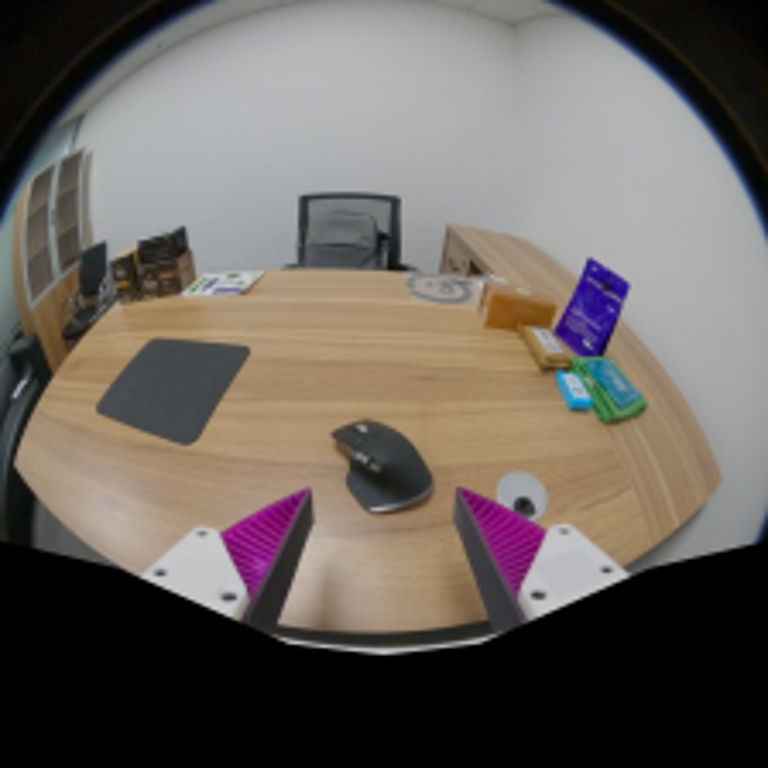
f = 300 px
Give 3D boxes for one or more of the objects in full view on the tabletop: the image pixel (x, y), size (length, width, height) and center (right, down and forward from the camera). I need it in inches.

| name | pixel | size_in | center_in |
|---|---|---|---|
| black computer mouse | [385, 471] | [3.8, 3.0, 1.8] | [-0.1, 3.3, 11.9] |

